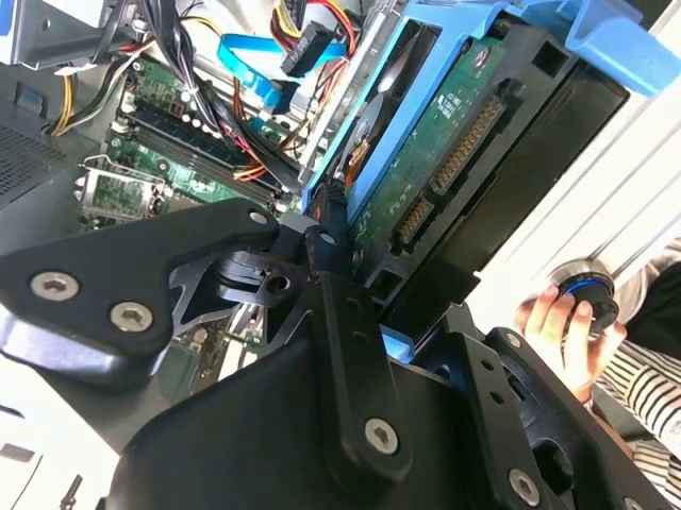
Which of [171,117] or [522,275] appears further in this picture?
[522,275]

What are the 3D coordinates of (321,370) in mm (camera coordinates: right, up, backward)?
(-3, -21, -76)

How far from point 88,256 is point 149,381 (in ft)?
0.080

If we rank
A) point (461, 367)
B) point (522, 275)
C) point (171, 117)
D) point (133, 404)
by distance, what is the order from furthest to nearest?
point (522, 275) → point (171, 117) → point (461, 367) → point (133, 404)

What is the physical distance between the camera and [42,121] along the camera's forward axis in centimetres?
36.2

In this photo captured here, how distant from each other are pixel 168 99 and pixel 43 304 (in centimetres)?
33.4

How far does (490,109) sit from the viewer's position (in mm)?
93

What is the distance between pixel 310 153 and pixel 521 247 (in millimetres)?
298

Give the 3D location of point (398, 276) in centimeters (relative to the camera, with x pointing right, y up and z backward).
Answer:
(1.6, -0.6, -11.3)

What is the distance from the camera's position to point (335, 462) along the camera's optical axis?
61 millimetres

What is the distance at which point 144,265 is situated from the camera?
0.252 ft

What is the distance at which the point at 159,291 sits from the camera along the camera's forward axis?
0.240 ft

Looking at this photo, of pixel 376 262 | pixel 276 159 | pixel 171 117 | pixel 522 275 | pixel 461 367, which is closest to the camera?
pixel 461 367

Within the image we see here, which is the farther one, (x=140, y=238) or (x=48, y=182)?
(x=48, y=182)

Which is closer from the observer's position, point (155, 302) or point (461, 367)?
point (155, 302)

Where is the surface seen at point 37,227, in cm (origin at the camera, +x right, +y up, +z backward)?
(-24.1, 2.0, -33.4)

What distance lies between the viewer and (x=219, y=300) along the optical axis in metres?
0.102

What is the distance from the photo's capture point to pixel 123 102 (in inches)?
13.45

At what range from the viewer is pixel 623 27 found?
7.8 centimetres

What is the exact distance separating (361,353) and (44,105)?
41.1 cm

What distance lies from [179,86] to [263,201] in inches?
4.64

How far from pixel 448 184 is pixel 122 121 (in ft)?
1.092

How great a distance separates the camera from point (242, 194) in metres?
0.389
